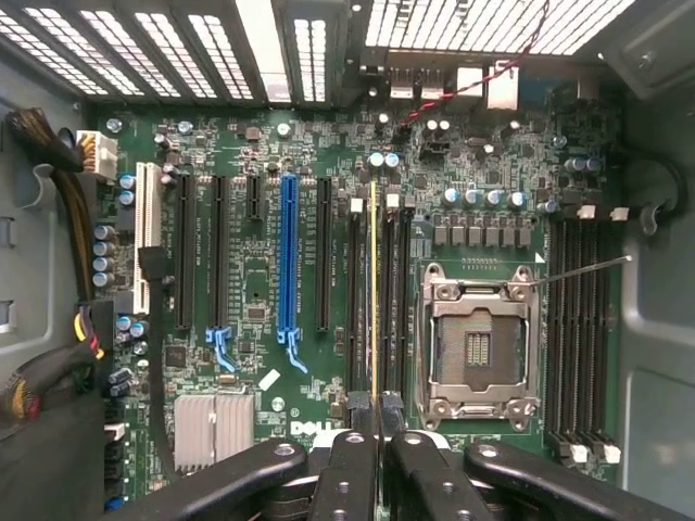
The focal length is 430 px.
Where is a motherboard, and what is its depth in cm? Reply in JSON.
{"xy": [358, 250], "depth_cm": 25.6}
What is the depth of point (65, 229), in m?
0.236
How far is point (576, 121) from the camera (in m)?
0.266
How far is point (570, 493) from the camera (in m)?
0.083
